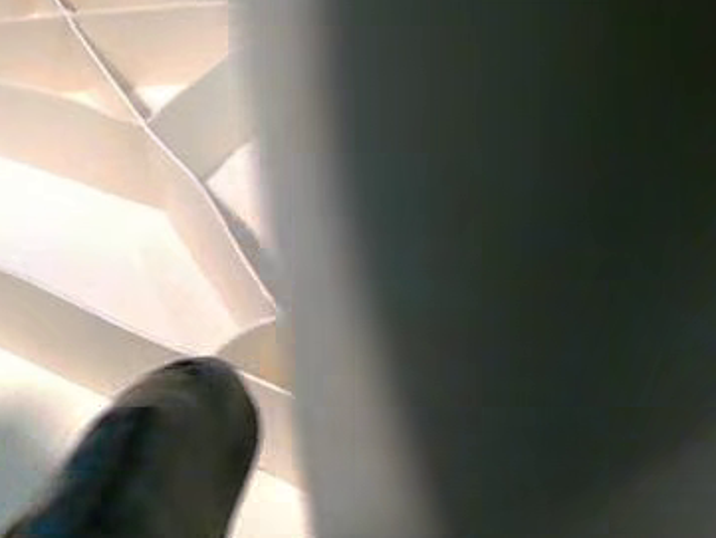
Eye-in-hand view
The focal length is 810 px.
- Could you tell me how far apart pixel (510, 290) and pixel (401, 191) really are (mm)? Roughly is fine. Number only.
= 12
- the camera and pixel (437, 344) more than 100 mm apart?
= No.
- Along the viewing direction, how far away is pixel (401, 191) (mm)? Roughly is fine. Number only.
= 62
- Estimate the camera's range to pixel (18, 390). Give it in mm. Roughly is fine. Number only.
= 182
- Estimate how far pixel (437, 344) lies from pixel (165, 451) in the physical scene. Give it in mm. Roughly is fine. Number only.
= 28
